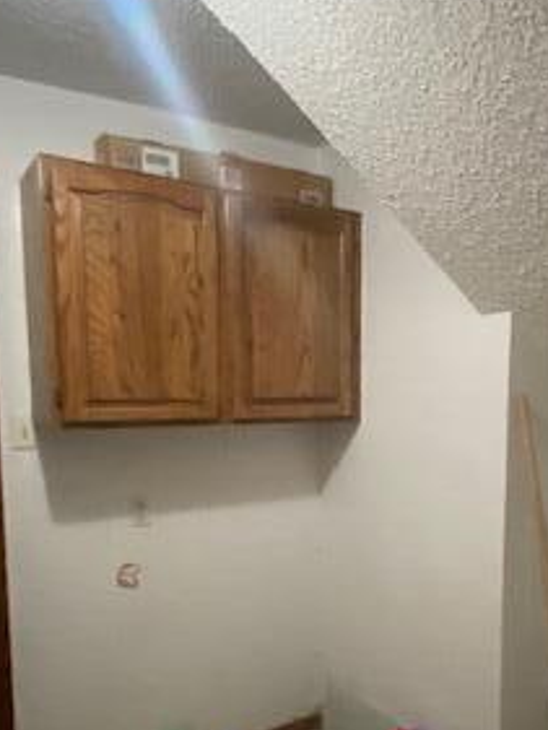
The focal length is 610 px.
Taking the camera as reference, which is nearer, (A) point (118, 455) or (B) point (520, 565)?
(B) point (520, 565)

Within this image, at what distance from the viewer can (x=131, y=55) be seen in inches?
75.2

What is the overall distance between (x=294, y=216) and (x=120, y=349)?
0.71 meters

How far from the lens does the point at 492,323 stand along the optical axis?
1689mm

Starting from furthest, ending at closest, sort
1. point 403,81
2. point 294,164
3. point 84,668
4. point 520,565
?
1. point 294,164
2. point 84,668
3. point 520,565
4. point 403,81

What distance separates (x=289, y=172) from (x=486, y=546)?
55.0 inches

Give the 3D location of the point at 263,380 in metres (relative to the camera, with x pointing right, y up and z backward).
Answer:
(-0.02, -0.07, -2.01)

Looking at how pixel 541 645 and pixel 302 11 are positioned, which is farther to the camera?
pixel 541 645

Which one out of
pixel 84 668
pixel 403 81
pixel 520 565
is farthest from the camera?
pixel 84 668

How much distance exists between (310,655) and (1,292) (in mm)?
1723

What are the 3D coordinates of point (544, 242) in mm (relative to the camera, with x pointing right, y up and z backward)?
(607, 257, -1368)

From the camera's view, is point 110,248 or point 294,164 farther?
point 294,164

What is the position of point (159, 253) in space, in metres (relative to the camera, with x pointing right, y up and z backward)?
(-0.31, 0.29, -1.87)

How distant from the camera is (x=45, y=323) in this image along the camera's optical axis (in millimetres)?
1820

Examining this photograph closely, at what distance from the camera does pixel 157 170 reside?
6.56ft

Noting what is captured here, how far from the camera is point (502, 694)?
1.57m

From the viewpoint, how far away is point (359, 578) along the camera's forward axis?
2165 millimetres

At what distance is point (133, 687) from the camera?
203cm

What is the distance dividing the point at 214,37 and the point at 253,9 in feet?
1.54

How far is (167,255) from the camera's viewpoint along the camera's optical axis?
74.1 inches

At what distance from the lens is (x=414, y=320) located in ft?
6.44

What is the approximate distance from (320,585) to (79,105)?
1881 millimetres

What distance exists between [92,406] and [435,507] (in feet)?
3.48
